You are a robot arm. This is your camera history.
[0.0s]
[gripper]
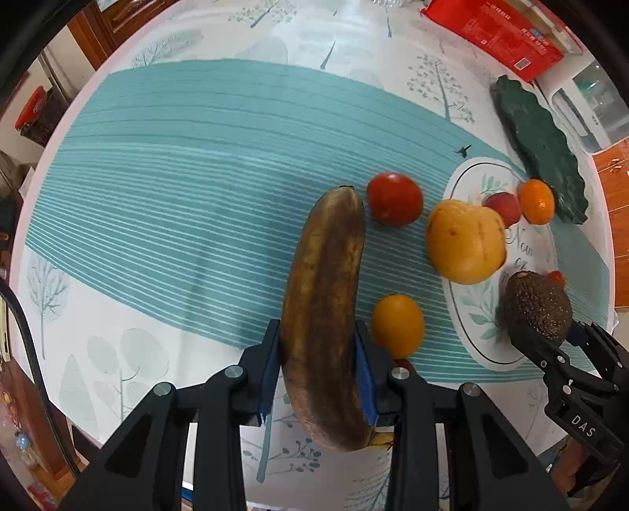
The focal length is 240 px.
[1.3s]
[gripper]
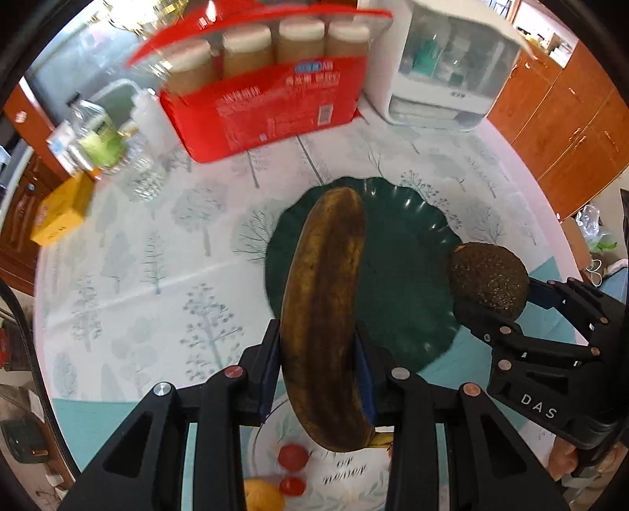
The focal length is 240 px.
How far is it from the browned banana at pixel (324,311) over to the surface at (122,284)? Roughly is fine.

32 cm

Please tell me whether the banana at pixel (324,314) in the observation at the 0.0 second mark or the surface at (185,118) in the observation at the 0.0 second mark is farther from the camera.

My answer is the surface at (185,118) in the observation at the 0.0 second mark.

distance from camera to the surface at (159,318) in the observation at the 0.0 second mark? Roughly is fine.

The surface at (159,318) in the observation at the 0.0 second mark sits about 13 cm away.

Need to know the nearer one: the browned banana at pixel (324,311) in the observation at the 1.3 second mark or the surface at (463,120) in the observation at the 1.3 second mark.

Going with the browned banana at pixel (324,311) in the observation at the 1.3 second mark.

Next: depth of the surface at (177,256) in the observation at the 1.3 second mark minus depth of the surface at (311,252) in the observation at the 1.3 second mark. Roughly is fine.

I'd say 17 cm.

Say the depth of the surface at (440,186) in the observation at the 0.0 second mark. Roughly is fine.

Somewhere near 16 cm.

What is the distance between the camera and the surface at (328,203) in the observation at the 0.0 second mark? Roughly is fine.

It's 11 cm away.

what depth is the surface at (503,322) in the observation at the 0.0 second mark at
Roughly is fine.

16 cm from the camera.

